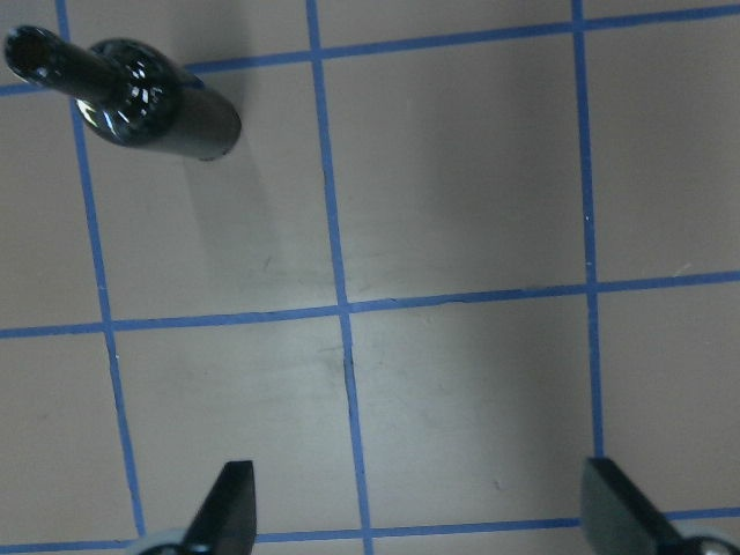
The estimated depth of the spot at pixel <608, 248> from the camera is 50.8 cm.
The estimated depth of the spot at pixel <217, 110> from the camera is 45.0 cm.
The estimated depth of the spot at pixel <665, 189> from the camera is 49.9 cm.
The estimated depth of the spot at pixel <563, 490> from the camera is 54.1 cm.
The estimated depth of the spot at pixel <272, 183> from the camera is 51.6 cm.
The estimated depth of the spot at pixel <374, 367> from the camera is 53.5 cm.
